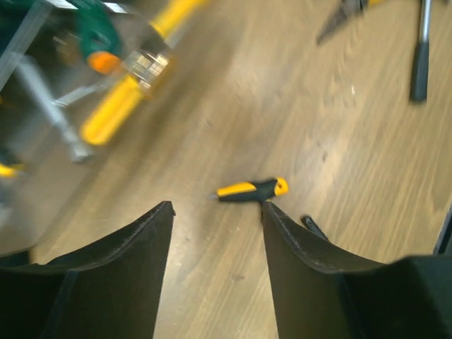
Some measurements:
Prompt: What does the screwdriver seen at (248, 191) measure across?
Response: 2.2 cm

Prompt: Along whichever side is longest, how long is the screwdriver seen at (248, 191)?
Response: 8.8 cm

